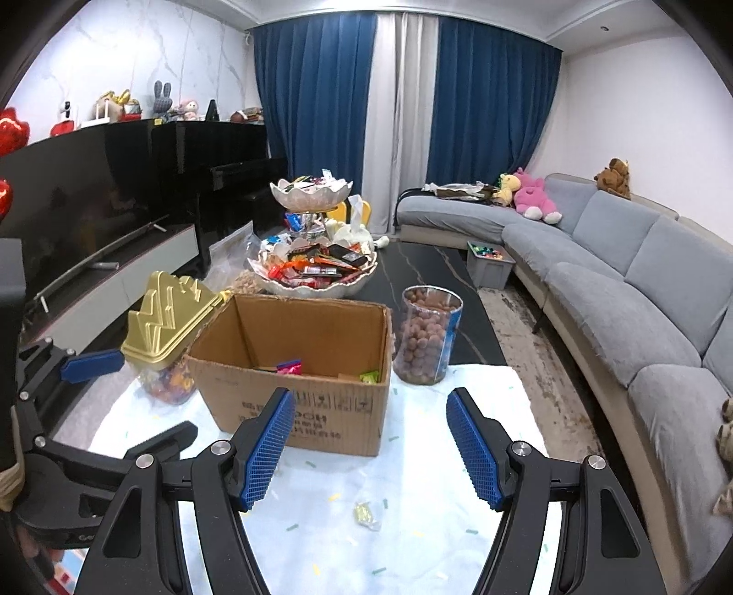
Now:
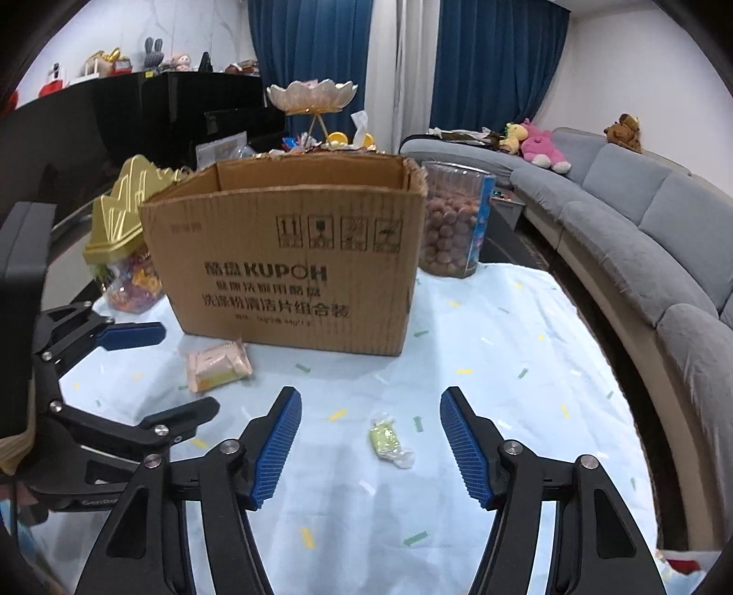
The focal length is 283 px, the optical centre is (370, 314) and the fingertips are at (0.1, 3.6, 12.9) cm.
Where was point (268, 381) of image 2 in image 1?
[287, 473]
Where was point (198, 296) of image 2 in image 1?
[235, 415]
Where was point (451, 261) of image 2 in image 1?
[423, 373]
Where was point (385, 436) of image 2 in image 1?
[363, 512]
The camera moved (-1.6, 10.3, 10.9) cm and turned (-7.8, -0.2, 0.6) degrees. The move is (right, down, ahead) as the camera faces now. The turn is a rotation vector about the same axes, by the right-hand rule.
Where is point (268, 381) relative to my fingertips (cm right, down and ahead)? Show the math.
Same point in image 1: (287, 473)
Lens distortion: too large to triangulate
Depth by eye ≈ 22.7 cm
Right of the camera ≈ -8.8 cm
Down from the camera ≈ 5.8 cm
From the fingertips = (right, down, depth) − fingertips = (-8.8, 5.8, 22.7) − (0.1, 3.6, 12.9) = (-8.9, 2.2, 9.8) cm
Would the fingertips close on that exact spot? no
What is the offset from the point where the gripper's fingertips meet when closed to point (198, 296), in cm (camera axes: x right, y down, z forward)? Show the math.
Same point in image 1: (235, 415)
Lens distortion: too large to triangulate
Depth by eye ≈ 22.1 cm
Right of the camera ≈ -15.6 cm
Down from the camera ≈ -1.6 cm
From the fingertips = (right, down, depth) − fingertips = (-15.6, -1.6, 22.1) − (0.1, 3.6, 12.9) = (-15.7, -5.2, 9.2) cm
Would the fingertips close on that exact spot? no
